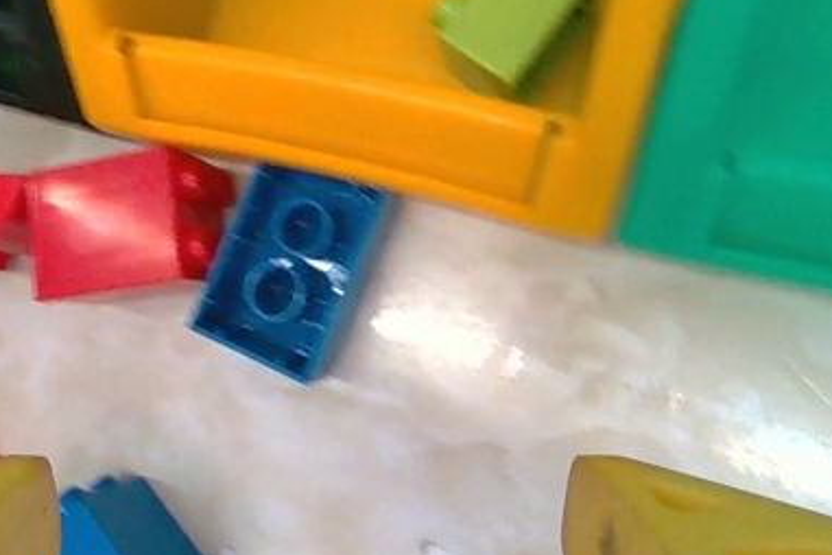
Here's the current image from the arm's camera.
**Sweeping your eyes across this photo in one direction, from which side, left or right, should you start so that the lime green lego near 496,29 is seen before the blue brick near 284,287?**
right

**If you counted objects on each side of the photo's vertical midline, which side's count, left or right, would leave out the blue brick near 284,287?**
right

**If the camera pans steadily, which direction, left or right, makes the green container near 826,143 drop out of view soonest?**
left

